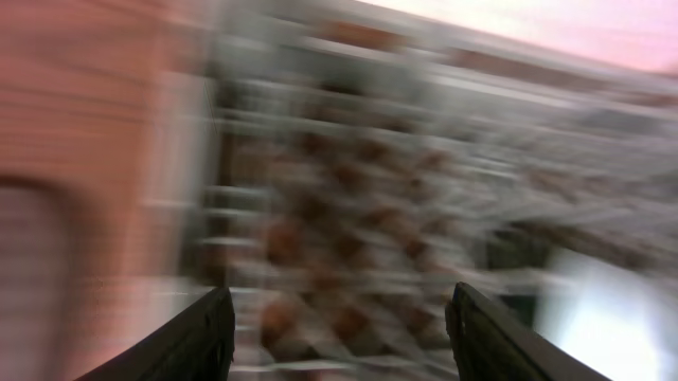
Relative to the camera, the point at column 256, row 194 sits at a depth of two hundred fifty millimetres.
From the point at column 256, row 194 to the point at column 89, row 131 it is one hundred twenty-four millimetres.
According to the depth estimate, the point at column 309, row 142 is two hundred seventy-one millimetres from the camera.
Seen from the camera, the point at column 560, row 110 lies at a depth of three hundred thirty-one millimetres.
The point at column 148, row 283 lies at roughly two hundred twenty-four millimetres from the camera.
